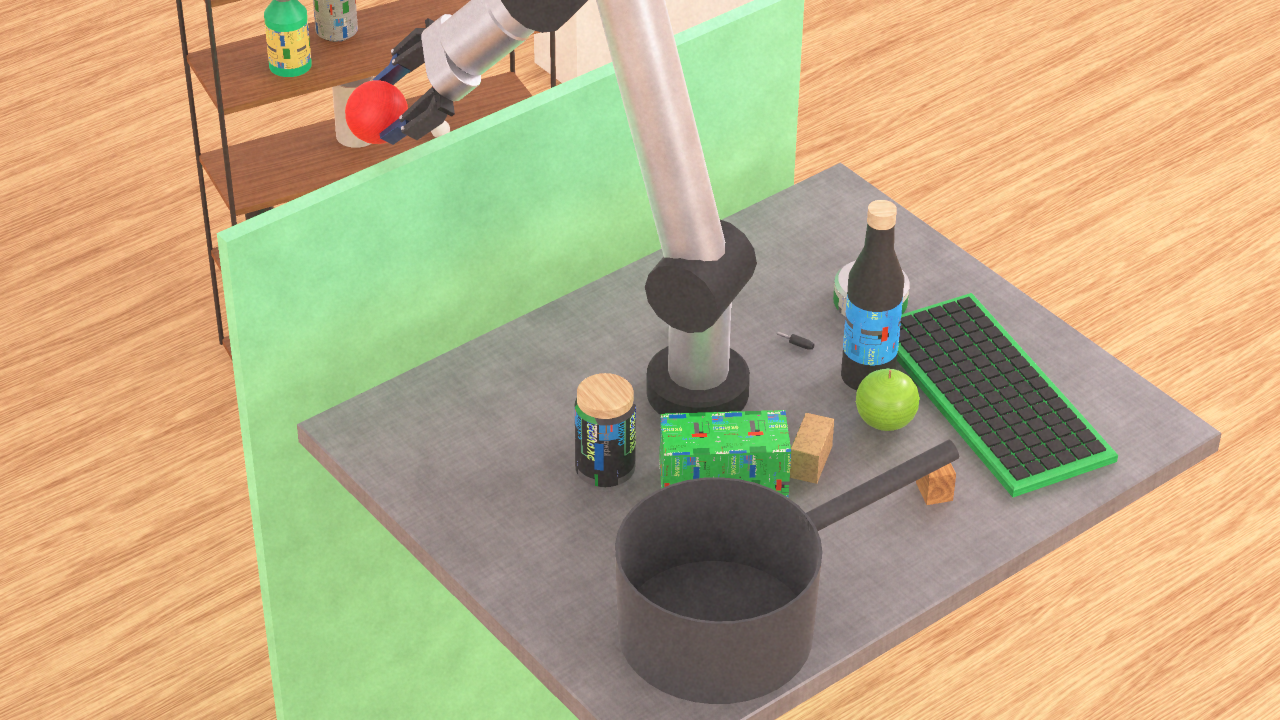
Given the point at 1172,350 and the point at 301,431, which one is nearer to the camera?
the point at 301,431

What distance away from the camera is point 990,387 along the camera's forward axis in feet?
9.344

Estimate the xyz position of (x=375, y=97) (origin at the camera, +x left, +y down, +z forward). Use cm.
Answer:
(28.4, -28.2, 280.5)

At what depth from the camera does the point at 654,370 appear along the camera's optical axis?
283.8 centimetres

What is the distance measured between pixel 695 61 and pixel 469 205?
1.091ft

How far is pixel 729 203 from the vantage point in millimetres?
3250

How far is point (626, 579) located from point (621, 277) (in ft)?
2.008

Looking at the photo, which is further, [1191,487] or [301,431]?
[1191,487]

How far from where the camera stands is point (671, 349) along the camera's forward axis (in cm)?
280.0

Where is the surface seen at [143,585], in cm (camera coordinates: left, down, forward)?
(74.5, 33.8, 392.0)

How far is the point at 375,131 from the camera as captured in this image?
9.223ft

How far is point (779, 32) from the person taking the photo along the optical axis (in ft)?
10.287

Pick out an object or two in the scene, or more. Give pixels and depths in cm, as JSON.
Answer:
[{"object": "plug", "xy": [798, 341], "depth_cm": 291.7}, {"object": "jar", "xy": [605, 430], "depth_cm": 268.7}]

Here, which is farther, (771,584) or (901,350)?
(901,350)

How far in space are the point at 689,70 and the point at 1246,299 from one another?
67.46 inches

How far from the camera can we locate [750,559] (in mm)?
2649

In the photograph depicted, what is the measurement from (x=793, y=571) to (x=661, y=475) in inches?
8.00

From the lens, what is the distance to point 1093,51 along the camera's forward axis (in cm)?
502.6
